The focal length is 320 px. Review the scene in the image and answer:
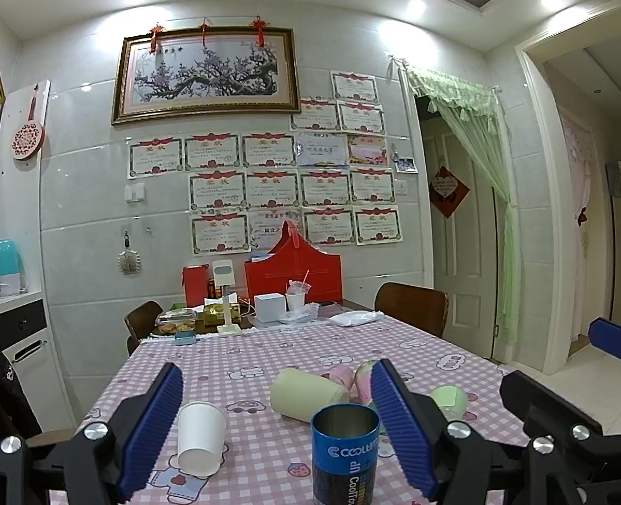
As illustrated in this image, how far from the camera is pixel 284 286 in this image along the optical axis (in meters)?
1.339

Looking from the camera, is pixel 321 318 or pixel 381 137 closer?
pixel 321 318

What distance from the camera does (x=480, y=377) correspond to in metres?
0.531

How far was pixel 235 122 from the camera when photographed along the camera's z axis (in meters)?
1.469

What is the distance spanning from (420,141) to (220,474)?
6.235ft

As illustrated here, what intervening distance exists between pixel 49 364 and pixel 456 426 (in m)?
1.737

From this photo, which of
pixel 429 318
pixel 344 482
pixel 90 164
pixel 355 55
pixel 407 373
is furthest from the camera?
pixel 355 55

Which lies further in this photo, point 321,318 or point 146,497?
point 321,318

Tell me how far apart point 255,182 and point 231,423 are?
123.3 cm

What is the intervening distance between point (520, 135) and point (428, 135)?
0.820 m

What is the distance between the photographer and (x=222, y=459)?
1.131 feet

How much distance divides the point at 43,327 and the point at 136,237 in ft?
2.235

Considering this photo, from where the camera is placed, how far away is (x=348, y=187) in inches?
64.41

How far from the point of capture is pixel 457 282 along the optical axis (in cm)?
242.5

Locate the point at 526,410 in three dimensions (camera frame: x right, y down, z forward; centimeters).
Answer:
(8.6, 5.7, 9.1)

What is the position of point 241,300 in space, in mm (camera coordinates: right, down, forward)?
(-299, 206, 1352)

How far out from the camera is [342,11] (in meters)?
1.640

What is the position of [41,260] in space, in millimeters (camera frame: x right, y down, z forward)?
(-1330, 1, 1182)

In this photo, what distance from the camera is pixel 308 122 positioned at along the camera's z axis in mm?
1573

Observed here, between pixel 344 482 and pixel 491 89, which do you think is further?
pixel 491 89

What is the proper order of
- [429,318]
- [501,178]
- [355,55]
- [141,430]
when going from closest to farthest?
[141,430]
[429,318]
[355,55]
[501,178]

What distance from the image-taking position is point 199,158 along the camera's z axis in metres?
1.422

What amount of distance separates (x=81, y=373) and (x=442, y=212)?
274.7 centimetres
